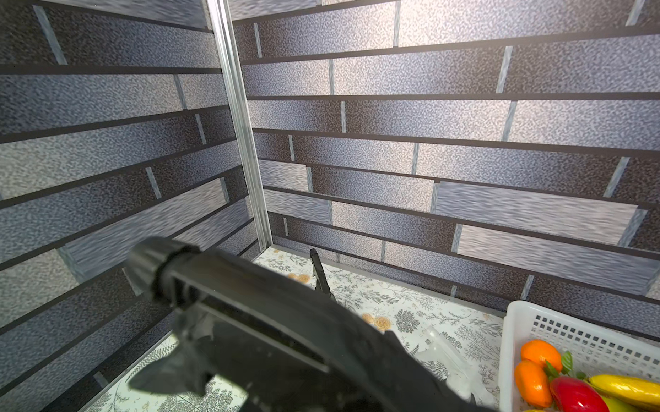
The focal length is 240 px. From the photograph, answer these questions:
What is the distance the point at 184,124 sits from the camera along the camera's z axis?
597 millimetres

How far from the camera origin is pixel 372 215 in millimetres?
682

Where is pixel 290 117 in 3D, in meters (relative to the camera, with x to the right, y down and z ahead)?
(-0.108, -0.231, 0.674)

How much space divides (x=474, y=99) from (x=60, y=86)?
737mm

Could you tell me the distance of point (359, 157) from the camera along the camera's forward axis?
630mm

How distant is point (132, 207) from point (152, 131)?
0.523 feet

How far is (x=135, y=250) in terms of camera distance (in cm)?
9.6

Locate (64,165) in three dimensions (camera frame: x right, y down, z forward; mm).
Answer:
(-456, -64, 426)

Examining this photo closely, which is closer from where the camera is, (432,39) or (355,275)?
(432,39)

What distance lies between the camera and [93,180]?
462 mm

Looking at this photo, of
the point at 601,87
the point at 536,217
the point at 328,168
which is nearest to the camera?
the point at 601,87

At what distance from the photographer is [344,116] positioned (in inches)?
23.87

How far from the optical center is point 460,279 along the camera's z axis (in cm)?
63.2

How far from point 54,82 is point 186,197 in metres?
0.291

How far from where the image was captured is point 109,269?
0.505 m

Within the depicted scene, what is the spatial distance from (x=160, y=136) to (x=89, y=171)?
145mm

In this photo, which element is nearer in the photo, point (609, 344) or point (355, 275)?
point (609, 344)

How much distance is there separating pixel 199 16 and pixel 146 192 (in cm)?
41.3

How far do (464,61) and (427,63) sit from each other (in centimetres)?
6.8

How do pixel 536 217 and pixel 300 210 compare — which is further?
pixel 300 210

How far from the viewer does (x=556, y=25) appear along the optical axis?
0.389 m

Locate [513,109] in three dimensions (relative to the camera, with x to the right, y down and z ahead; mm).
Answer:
(357, -175, 453)

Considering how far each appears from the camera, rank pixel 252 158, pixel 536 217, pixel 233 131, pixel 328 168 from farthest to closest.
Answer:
1. pixel 252 158
2. pixel 233 131
3. pixel 328 168
4. pixel 536 217
